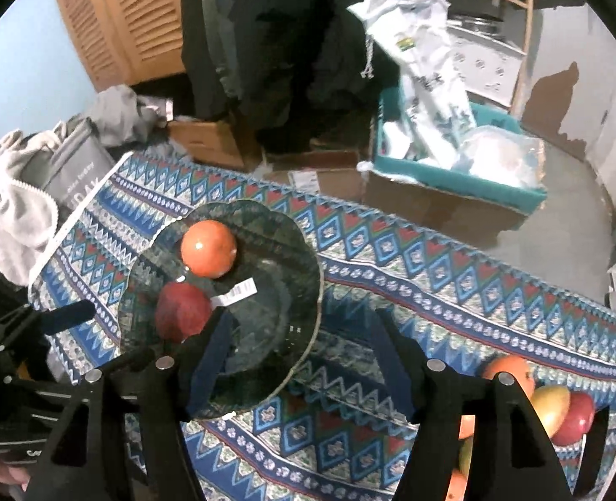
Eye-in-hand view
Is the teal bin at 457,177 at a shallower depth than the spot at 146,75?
yes

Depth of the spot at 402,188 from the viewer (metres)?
0.434 meters

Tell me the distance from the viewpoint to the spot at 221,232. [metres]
0.278 meters

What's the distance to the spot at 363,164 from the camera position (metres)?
0.438 meters

